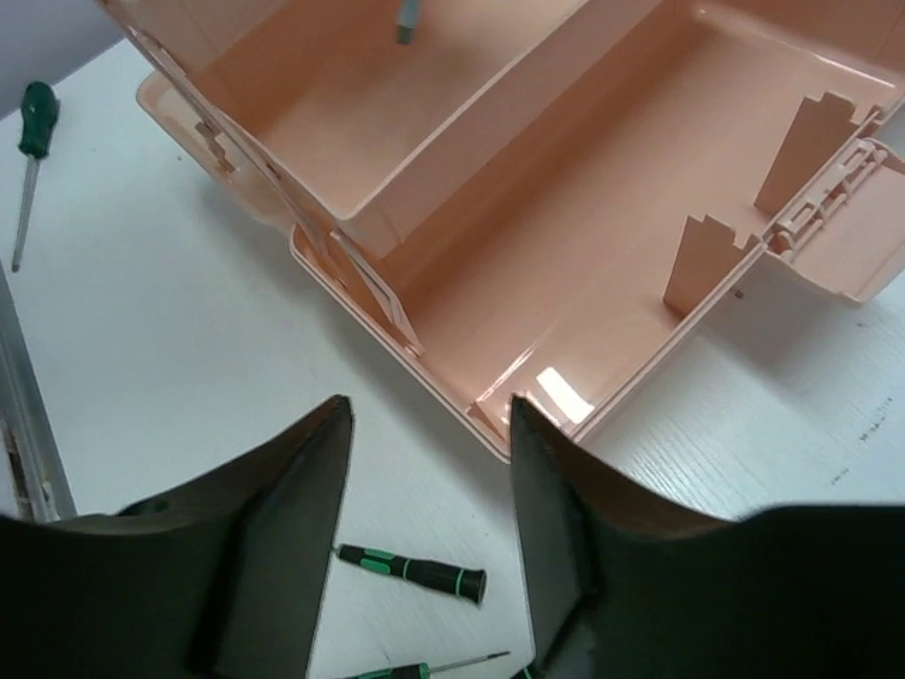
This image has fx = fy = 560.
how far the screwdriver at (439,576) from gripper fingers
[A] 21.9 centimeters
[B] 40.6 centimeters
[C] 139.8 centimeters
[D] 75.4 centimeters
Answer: [A]
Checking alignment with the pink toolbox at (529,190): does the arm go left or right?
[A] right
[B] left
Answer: [A]
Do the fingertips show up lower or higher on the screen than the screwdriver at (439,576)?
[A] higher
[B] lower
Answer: [A]
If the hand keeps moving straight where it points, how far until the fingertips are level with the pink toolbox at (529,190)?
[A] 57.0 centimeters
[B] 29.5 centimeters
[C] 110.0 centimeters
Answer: [B]
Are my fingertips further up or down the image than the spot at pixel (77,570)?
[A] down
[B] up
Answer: [B]
